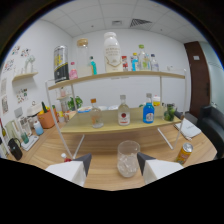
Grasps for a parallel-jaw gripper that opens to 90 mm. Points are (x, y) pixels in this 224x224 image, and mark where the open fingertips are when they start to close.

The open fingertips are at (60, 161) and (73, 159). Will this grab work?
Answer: Yes

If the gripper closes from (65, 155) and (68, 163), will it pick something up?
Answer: No

